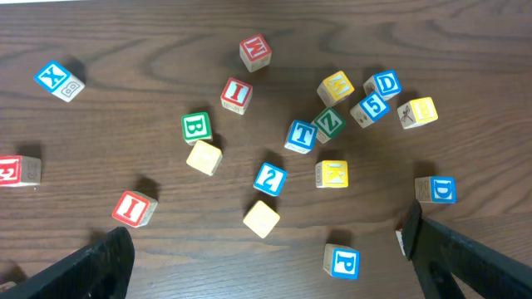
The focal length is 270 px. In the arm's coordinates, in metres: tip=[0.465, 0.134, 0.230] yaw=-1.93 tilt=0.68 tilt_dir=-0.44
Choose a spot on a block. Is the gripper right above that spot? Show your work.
Block: at (54, 78)
Going straight down, the gripper lands at: (250, 225)
Error right in the image ≈ -0.228 m
Error up in the image ≈ 0.159 m
Image right, in the arm's axes = (cos(yaw), sin(yaw)) = (cos(-1.93), sin(-1.93)) = (-0.352, -0.936)
Image up, in the arm's axes = (-sin(yaw), cos(yaw)) = (0.936, -0.352)
Move = error right · image right + error up · image up = -0.228 · (-0.352, -0.936) + 0.159 · (0.936, -0.352) = (0.229, 0.157) m
New position = tip + move = (0.465, 0.134) + (0.229, 0.157) = (0.694, 0.291) m
Distance to move = √(0.229² + 0.157²) = 0.278 m
Lined up (within 0.02 m)? 0.278 ≥ 0.02, so no
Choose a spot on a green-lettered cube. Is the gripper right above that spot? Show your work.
Green-lettered cube: at (194, 121)
Going straight down, the gripper lands at: (250, 225)
Error right in the image ≈ -0.066 m
Error up in the image ≈ 0.114 m
Image right, in the arm's axes = (cos(yaw), sin(yaw)) = (cos(-1.93), sin(-1.93)) = (-0.352, -0.936)
Image up, in the arm's axes = (-sin(yaw), cos(yaw)) = (0.936, -0.352)
Move = error right · image right + error up · image up = -0.066 · (-0.352, -0.936) + 0.114 · (0.936, -0.352) = (0.130, 0.022) m
New position = tip + move = (0.465, 0.134) + (0.130, 0.022) = (0.595, 0.156) m
Distance to move = √(0.130² + 0.022²) = 0.132 m
Lined up (within 0.02 m)? 0.132 ≥ 0.02, so no
